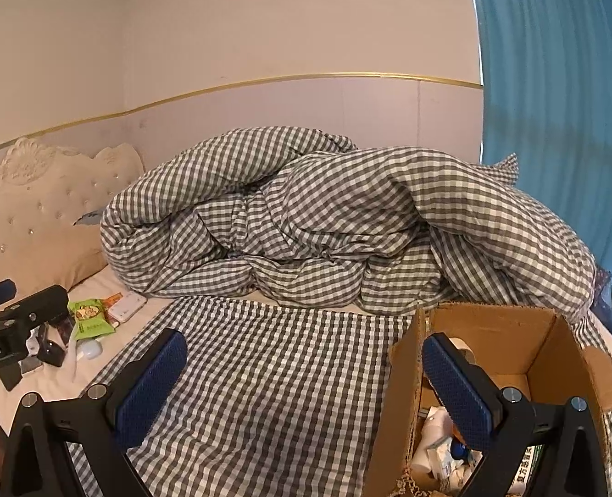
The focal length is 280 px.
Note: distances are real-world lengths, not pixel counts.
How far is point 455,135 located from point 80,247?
1651mm

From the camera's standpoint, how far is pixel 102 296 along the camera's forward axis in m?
0.684

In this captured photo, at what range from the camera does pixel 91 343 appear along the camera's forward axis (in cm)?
48.8

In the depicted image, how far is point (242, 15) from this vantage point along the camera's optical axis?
3.545 ft

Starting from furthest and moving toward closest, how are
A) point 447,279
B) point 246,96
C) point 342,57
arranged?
point 246,96 → point 342,57 → point 447,279

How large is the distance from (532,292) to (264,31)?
4.946ft

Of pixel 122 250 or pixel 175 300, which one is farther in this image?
pixel 175 300

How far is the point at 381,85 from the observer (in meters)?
1.138

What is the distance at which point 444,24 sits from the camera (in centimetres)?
90.6

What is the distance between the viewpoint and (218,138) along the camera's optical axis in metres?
0.605

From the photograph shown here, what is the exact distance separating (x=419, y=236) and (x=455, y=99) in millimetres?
980

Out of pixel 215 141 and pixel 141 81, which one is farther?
pixel 141 81

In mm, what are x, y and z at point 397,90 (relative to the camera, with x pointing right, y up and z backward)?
(430, 742, -1131)

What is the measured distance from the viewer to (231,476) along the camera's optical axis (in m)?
0.275

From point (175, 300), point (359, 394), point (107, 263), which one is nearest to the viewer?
point (359, 394)

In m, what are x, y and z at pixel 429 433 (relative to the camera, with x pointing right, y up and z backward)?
(0.165, -0.248, -0.294)

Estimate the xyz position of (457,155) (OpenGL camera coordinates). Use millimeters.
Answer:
(738, 455, -1194)

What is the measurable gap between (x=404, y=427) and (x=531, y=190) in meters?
1.600

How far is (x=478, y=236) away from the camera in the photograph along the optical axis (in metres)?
0.388

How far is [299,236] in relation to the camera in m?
0.576

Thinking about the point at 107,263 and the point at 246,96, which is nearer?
the point at 107,263

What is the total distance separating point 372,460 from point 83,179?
5.413 ft

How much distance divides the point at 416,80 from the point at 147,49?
157.5cm
